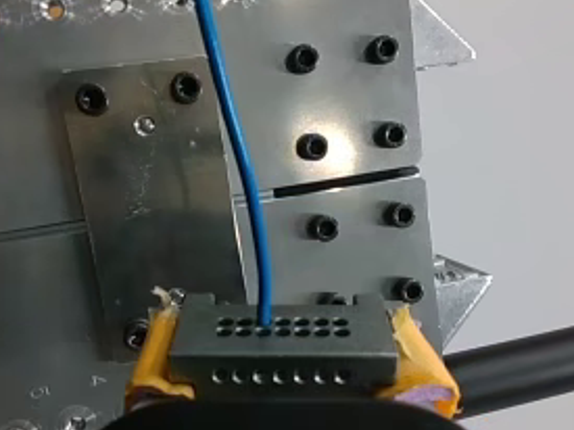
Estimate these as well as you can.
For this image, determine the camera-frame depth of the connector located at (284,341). 11.2 cm.
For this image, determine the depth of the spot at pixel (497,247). 28.9 cm.
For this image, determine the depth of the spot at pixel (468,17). 26.3 cm.
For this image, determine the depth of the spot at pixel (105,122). 20.4 cm.
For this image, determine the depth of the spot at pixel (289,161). 22.5 cm.
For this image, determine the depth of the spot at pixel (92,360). 21.6 cm.
